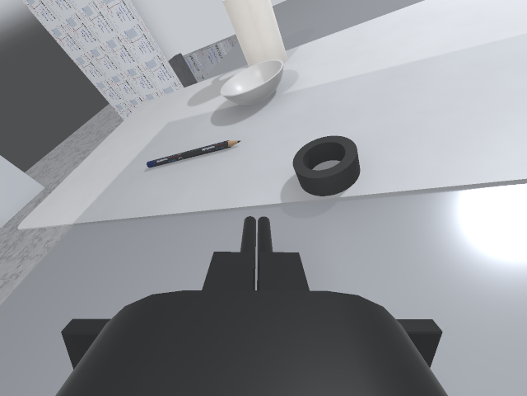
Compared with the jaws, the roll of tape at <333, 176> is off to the right.
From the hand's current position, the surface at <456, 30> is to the right.
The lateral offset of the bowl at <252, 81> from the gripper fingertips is 0.007 m to the left.
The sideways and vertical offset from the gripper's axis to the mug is 0.001 m to the left and 0.184 m up.
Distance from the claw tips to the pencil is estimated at 0.179 m.
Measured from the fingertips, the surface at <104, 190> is 0.281 m away.
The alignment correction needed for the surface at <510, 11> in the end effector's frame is 0.265 m to the right and 0.170 m up.
